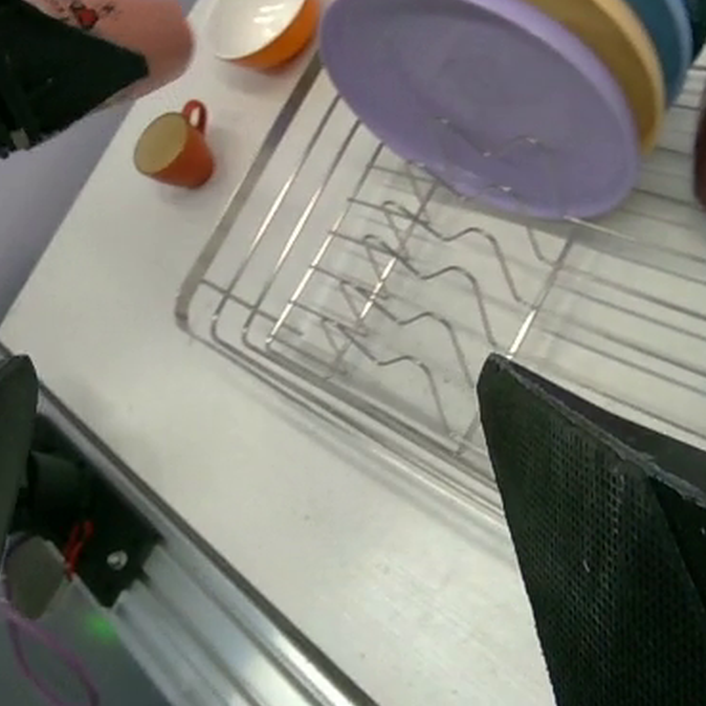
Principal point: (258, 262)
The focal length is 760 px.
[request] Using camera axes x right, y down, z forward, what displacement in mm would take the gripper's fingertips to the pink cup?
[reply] (-61, -152, 278)
